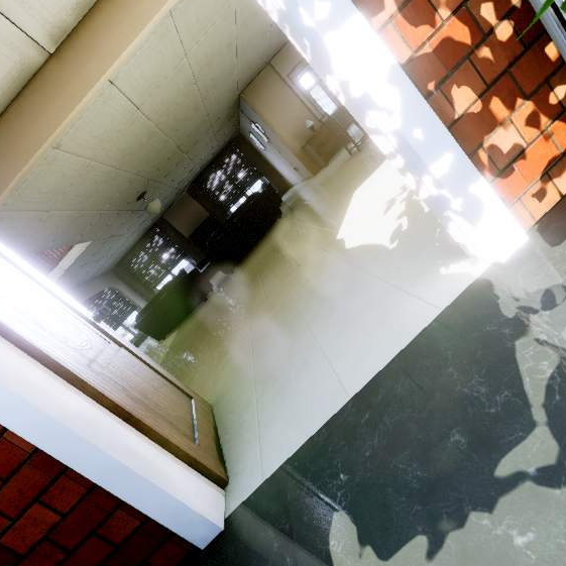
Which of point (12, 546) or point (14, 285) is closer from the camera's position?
point (12, 546)

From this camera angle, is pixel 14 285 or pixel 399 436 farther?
pixel 14 285

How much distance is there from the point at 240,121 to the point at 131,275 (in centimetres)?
709

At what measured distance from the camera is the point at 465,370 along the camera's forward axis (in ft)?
3.25

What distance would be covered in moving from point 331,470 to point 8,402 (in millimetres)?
1114

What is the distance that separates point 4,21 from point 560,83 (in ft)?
10.4

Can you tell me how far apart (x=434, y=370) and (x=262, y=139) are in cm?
1037

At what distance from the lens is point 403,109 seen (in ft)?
3.39

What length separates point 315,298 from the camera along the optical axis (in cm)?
235

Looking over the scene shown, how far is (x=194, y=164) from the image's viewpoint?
1019 cm

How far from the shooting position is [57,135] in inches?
111

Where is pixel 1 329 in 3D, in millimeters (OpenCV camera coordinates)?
(-1074, 177, 1223)

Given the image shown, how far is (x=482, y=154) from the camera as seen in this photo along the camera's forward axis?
114 centimetres

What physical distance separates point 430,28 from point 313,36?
14.8 inches

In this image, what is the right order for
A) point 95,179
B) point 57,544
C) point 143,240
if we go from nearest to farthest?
1. point 57,544
2. point 95,179
3. point 143,240

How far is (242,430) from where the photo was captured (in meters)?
1.76

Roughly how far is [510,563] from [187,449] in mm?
1239

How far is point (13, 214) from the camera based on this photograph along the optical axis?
4.06 m

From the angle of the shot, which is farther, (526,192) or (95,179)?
(95,179)

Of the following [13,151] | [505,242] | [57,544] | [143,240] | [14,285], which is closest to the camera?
[505,242]

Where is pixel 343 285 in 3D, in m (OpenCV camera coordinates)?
(0.40, 0.01, 2.14)

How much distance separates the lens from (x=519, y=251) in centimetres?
118

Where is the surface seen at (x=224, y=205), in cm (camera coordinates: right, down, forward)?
(-228, -302, 1255)
